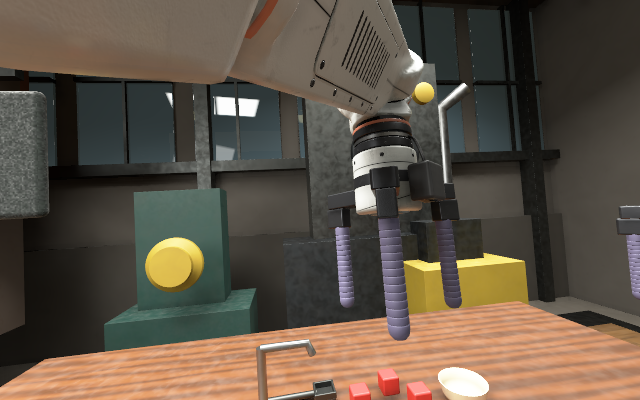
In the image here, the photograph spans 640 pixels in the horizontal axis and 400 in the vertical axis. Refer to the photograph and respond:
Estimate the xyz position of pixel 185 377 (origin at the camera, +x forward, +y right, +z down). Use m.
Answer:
(0.829, -0.414, 0.547)

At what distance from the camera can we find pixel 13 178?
1638 mm

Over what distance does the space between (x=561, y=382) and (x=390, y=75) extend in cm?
94.3

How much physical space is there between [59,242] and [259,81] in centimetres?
390.0

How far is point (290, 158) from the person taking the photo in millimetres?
3072

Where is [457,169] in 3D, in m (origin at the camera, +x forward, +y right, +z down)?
(3.522, 1.799, -0.399)

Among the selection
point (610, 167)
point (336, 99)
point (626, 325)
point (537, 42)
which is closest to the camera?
point (336, 99)

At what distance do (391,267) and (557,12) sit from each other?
5.137m

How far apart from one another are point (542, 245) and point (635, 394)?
11.353 feet

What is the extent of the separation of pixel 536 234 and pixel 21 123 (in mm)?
5052

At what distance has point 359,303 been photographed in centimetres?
204.3

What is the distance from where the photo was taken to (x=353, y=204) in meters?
0.306

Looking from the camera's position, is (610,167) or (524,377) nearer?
(524,377)

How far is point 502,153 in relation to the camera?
3456 mm

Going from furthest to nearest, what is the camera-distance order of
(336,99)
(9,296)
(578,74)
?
1. (578,74)
2. (9,296)
3. (336,99)

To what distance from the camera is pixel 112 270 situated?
9.216 ft

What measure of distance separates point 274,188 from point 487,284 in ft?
7.438

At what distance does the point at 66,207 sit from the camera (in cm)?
286.5

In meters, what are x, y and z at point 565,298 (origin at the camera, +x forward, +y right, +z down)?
(3.489, 3.183, 1.277)

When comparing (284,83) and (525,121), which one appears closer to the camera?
(284,83)

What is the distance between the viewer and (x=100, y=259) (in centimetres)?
279.8

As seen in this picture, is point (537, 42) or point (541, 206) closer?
point (541, 206)

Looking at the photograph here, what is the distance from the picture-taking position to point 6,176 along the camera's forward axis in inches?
64.28
